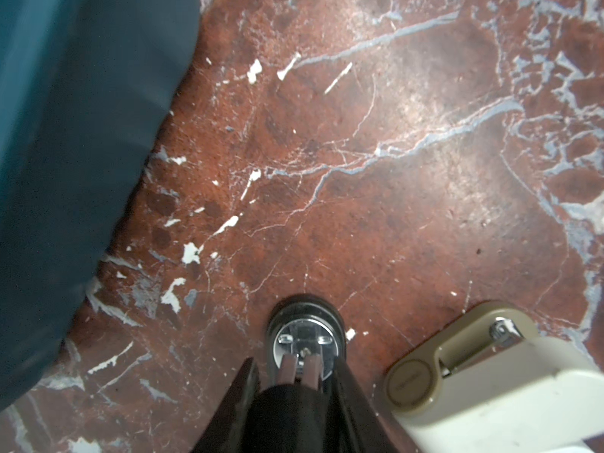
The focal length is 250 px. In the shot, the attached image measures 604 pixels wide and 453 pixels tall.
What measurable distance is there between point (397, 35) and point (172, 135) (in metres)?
0.10

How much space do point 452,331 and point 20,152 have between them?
0.15 m

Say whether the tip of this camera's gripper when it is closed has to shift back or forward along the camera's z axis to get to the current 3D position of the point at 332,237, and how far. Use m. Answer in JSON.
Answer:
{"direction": "forward", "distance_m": 0.021}

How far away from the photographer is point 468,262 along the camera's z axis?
113 mm

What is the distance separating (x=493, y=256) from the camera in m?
0.11

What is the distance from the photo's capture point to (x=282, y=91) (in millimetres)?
108

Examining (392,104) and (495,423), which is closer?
(495,423)

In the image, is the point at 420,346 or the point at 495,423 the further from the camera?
the point at 420,346

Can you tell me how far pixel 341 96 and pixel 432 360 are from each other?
0.361ft

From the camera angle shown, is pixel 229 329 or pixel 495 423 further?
pixel 229 329

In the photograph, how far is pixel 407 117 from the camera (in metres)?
0.11

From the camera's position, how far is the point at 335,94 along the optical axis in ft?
0.35

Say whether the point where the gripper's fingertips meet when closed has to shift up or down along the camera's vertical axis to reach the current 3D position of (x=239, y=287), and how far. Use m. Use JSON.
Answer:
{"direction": "up", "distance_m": 0.023}

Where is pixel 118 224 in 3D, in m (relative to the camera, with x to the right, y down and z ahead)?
(-0.089, -0.001, 0.120)

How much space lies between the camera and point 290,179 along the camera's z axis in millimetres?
113

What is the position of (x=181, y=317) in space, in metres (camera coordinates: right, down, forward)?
(-0.060, 0.042, 0.124)

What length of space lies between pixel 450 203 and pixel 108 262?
161 mm

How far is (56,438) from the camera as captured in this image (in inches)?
5.45

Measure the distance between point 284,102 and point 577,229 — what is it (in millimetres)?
132

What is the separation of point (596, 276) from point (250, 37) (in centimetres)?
17.4

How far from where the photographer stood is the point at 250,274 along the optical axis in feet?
0.39

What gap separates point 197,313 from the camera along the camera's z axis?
12.4 centimetres

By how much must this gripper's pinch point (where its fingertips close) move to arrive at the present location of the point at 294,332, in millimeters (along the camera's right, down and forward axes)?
(0, -8, 14)

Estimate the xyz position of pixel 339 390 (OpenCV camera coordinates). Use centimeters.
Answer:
(1.1, 4.5, 7.5)

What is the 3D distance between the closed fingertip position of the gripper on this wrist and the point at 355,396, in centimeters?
2.9
